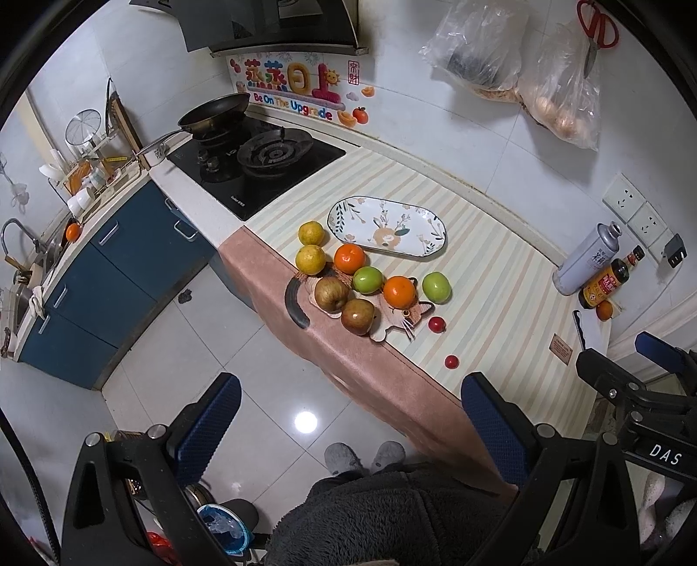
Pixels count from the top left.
Q1. Point <153, 394> is how far from the camera in cm?
A1. Around 115.1 cm

Q2. Give an estimate of the distance between point <132, 368> and point <547, 315>. Answer in cm.
A2. Around 200.5 cm

Q3. How far is point <464, 111> from me, looking through this camera in cm?
A3. Around 49.0 cm

Q4. Between point <469, 336> and point <132, 368>, which is at greater depth?
A4. Point <132, 368>

Q5. Tell me the distance from the viewpoint to point <418, 142>. Answer in cm.
A5. Around 65.8 cm

